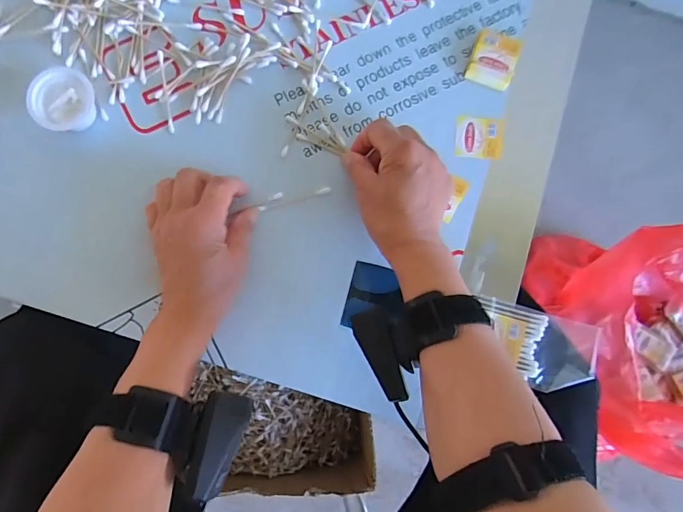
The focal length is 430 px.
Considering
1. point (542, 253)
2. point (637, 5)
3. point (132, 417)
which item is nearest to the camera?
point (132, 417)

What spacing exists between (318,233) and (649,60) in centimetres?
102.8

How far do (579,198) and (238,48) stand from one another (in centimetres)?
100.8

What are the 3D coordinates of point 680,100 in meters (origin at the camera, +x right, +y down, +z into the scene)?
(0.748, -0.345, 1.025)

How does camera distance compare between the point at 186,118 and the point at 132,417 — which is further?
the point at 186,118

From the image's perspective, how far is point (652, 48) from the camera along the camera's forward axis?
1009mm

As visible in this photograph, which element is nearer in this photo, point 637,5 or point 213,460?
point 213,460

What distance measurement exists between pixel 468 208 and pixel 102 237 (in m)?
0.331

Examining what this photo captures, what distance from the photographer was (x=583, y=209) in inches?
44.02

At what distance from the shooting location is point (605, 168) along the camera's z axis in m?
1.078

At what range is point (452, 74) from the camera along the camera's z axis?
0.419m

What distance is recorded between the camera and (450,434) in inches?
10.60

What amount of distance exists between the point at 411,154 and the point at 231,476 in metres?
0.630

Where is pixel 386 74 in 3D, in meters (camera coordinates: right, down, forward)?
(0.041, -0.171, 0.411)

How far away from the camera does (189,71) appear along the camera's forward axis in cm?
37.7

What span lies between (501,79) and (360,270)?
8.80 inches

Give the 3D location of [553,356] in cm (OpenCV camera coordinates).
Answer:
(18.2, 8.7, 39.0)

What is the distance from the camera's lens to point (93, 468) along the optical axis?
25.2 centimetres

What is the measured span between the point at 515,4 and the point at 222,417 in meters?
0.459

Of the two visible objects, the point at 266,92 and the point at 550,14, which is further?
the point at 550,14

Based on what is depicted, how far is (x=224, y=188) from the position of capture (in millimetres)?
330

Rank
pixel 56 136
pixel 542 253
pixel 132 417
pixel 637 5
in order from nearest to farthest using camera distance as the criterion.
1. pixel 132 417
2. pixel 56 136
3. pixel 542 253
4. pixel 637 5

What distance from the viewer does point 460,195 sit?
1.327 ft
